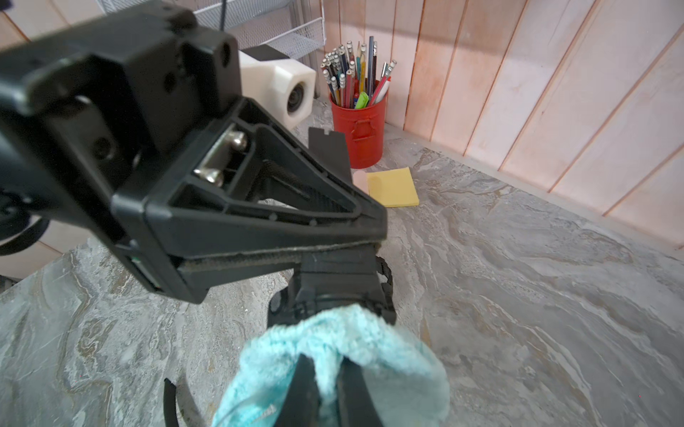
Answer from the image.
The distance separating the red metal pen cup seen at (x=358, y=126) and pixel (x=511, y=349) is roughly 13 inches.
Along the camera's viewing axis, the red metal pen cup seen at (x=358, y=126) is 16 inches out.
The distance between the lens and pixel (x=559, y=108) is 13 inches.
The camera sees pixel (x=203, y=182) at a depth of 3 inches.
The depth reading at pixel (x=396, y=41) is 18 inches.
